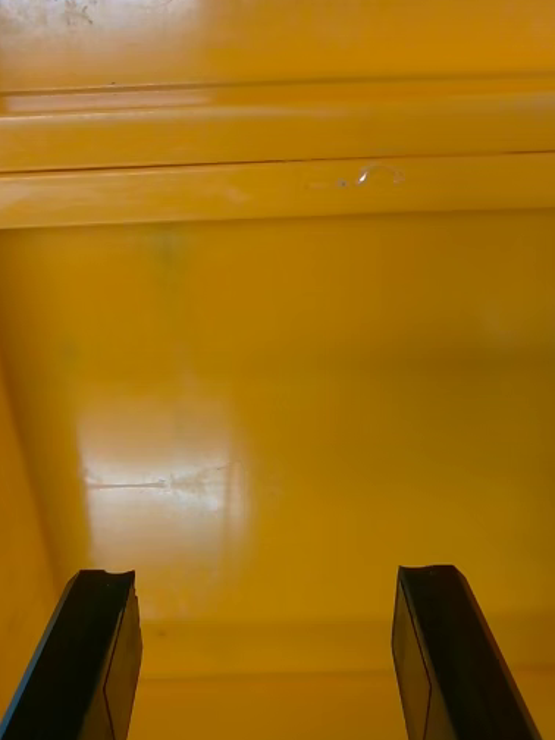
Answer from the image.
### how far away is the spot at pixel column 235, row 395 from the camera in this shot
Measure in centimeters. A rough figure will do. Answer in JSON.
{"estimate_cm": 25}

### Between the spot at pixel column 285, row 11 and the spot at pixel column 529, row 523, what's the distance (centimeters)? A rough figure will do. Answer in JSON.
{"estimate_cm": 25}

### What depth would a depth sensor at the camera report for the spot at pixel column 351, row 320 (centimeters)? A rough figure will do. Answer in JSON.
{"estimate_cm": 24}

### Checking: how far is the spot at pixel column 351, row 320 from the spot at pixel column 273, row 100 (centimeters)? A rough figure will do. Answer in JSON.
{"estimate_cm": 11}

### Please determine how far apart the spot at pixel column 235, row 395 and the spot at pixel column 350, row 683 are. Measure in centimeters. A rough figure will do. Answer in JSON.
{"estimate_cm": 19}

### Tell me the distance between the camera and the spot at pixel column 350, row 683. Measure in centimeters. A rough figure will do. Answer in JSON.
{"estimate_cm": 33}

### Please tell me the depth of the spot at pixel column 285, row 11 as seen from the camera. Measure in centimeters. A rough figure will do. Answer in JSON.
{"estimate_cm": 19}

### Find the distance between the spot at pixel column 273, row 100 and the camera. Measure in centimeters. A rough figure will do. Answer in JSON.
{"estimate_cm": 15}

